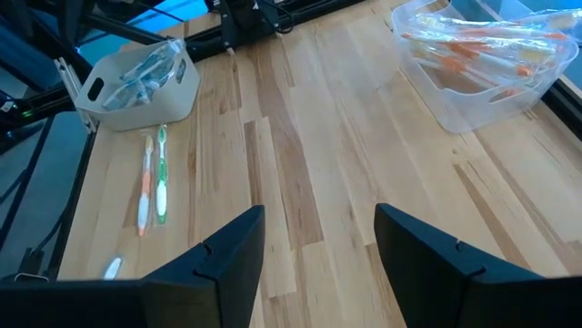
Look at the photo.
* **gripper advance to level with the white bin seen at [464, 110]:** 25.2 centimeters
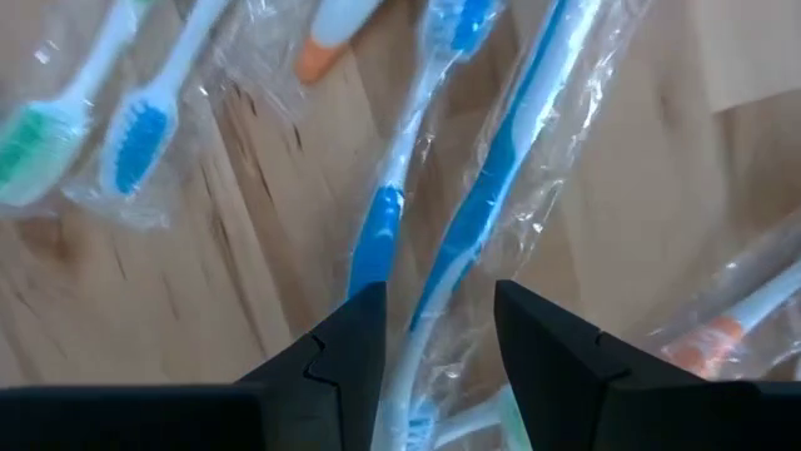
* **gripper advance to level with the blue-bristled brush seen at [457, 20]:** 1.6 centimeters
